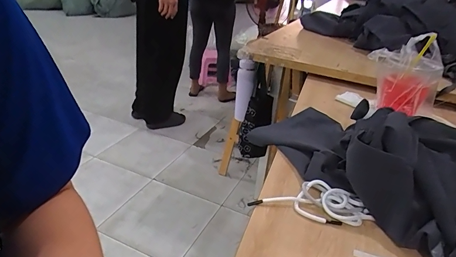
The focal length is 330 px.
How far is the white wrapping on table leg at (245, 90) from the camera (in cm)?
134.0
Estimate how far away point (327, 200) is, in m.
0.484
